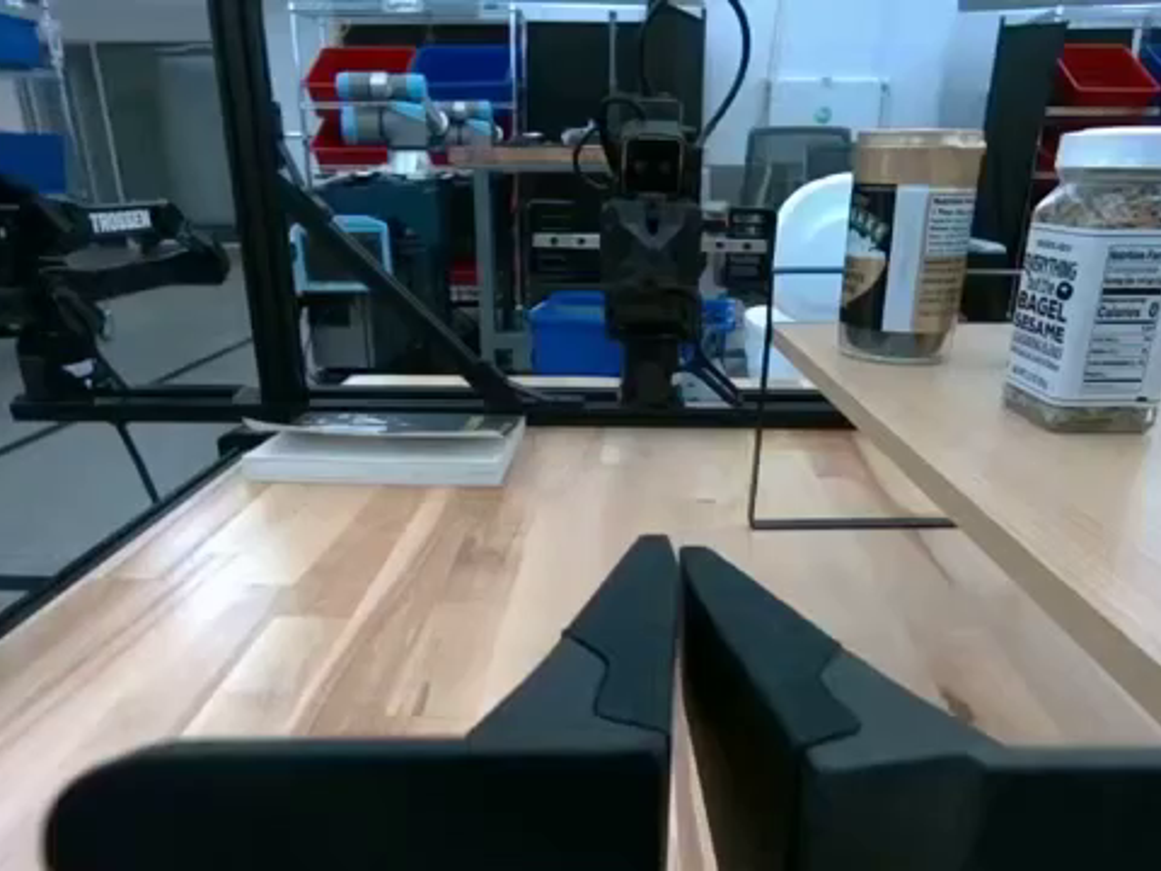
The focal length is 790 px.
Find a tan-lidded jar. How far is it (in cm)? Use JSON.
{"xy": [915, 165], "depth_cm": 36.4}
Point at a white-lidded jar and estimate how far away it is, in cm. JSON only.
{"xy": [1113, 243], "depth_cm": 26.8}
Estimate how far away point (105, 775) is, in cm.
3.5
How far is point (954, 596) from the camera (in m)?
0.466
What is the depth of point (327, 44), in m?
4.271
